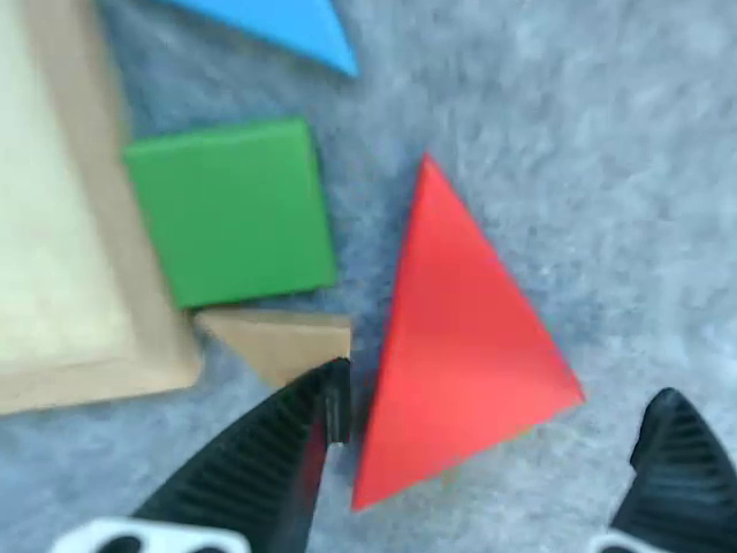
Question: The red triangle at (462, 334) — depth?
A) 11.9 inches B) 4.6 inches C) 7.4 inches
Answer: B) 4.6 inches

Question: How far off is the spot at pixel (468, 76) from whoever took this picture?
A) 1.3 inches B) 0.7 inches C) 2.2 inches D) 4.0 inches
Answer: D) 4.0 inches

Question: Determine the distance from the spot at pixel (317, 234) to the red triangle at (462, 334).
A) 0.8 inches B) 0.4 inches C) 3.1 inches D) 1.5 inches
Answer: D) 1.5 inches

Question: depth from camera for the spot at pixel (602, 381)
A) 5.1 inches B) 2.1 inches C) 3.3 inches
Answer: A) 5.1 inches

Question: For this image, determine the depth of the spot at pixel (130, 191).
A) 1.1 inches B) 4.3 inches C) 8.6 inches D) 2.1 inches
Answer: B) 4.3 inches

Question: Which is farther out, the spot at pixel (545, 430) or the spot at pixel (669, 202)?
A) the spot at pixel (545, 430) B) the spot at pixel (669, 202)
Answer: A) the spot at pixel (545, 430)

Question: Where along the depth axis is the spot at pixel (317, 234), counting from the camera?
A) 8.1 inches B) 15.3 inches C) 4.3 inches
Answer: C) 4.3 inches

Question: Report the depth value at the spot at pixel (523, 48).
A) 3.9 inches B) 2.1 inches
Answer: A) 3.9 inches

